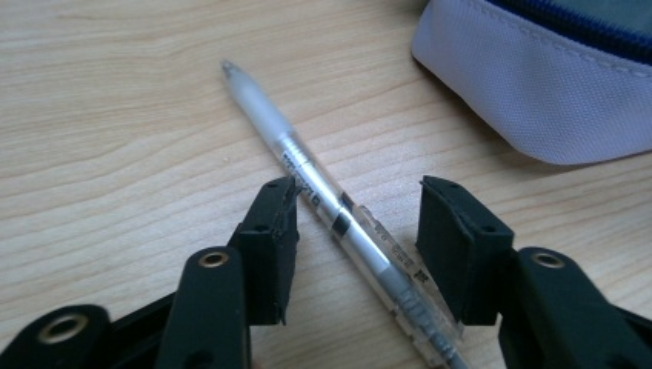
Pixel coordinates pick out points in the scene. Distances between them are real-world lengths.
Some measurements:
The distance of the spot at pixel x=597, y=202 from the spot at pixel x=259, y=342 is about 4.9 in.
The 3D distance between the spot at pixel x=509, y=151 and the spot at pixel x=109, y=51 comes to 7.3 in.
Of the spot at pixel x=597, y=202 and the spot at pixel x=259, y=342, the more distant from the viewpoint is the spot at pixel x=597, y=202.
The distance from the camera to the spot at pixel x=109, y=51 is 6.3 in.
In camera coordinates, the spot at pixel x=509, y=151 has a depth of 5.1 in.
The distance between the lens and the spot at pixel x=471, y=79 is 4.6 in.
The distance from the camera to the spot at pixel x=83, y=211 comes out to 4.6 in.
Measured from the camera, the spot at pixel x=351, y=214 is 4.2 in away.
